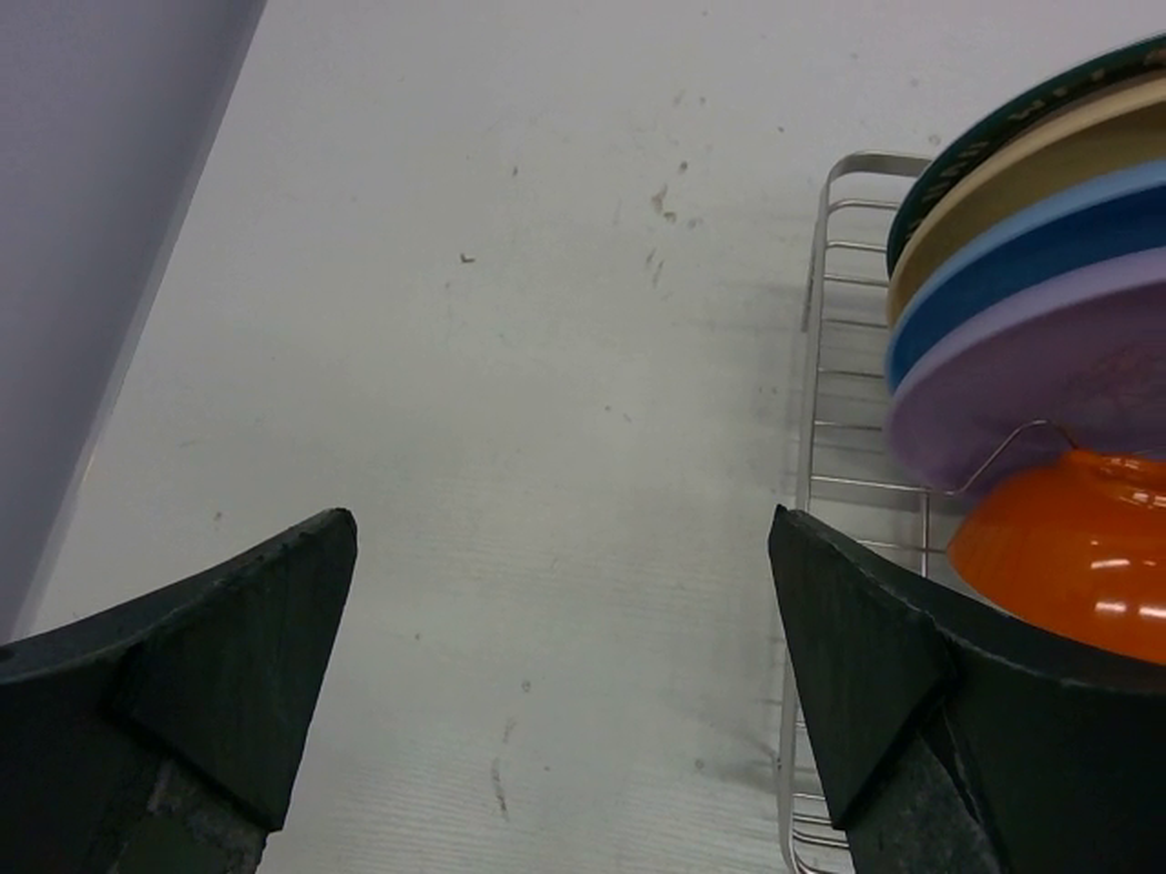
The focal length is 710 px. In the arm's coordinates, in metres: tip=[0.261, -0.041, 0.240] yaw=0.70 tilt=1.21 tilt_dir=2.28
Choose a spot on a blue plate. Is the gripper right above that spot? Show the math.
Blue plate: pixel (1106, 217)
Where the gripper would land: (584, 651)
Gap right in the image ~ 0.174 m
Gap up in the image ~ 0.120 m
Image right, in the arm's axes = (cos(yaw), sin(yaw)) = (cos(0.70), sin(0.70)) = (0.765, 0.644)
Image up, in the arm's axes = (-sin(yaw), cos(yaw)) = (-0.644, 0.765)
Move = gap right * image right + gap up * image up = 0.174 * (0.765, 0.644) + 0.120 * (-0.644, 0.765) = (0.056, 0.204) m
New position = tip + move = (0.261, -0.041) + (0.056, 0.204) = (0.317, 0.163) m
Length of the move = sqrt(0.056**2 + 0.204**2) = 0.212 m
Lined up (within 0.02 m)? 0.212 >= 0.02, so no
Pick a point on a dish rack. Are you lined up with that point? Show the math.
Dish rack: pixel (851, 487)
Where the gripper would land: (584, 651)
Gap right in the image ~ 0.145 m
Gap up in the image ~ 0.085 m
Image right, in the arm's axes = (cos(yaw), sin(yaw)) = (cos(0.70), sin(0.70)) = (0.765, 0.644)
Image up, in the arm's axes = (-sin(yaw), cos(yaw)) = (-0.644, 0.765)
Move = gap right * image right + gap up * image up = 0.145 * (0.765, 0.644) + 0.085 * (-0.644, 0.765) = (0.056, 0.158) m
New position = tip + move = (0.261, -0.041) + (0.056, 0.158) = (0.317, 0.117) m
Length of the move = sqrt(0.056**2 + 0.158**2) = 0.168 m
Lined up (within 0.02 m)? 0.168 >= 0.02, so no
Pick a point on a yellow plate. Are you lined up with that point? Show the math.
Yellow plate: pixel (1115, 132)
Where the gripper would land: (584, 651)
Gap right in the image ~ 0.182 m
Gap up in the image ~ 0.151 m
Image right, in the arm's axes = (cos(yaw), sin(yaw)) = (cos(0.70), sin(0.70)) = (0.765, 0.644)
Image up, in the arm's axes = (-sin(yaw), cos(yaw)) = (-0.644, 0.765)
Move = gap right * image right + gap up * image up = 0.182 * (0.765, 0.644) + 0.151 * (-0.644, 0.765) = (0.042, 0.233) m
New position = tip + move = (0.261, -0.041) + (0.042, 0.233) = (0.303, 0.192) m
Length of the move = sqrt(0.042**2 + 0.233**2) = 0.237 m
Lined up (within 0.02 m)? 0.237 >= 0.02, so no
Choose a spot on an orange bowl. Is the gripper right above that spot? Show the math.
Orange bowl: pixel (1063, 545)
Where the gripper would land: (584, 651)
Gap right in the image ~ 0.187 m
Gap up in the image ~ 0.029 m
Image right, in the arm's axes = (cos(yaw), sin(yaw)) = (cos(0.70), sin(0.70)) = (0.765, 0.644)
Image up, in the arm's axes = (-sin(yaw), cos(yaw)) = (-0.644, 0.765)
Move = gap right * image right + gap up * image up = 0.187 * (0.765, 0.644) + 0.029 * (-0.644, 0.765) = (0.124, 0.143) m
New position = tip + move = (0.261, -0.041) + (0.124, 0.143) = (0.385, 0.102) m
Length of the move = sqrt(0.124**2 + 0.143**2) = 0.189 m
Lined up (within 0.02 m)? 0.189 >= 0.02, so no
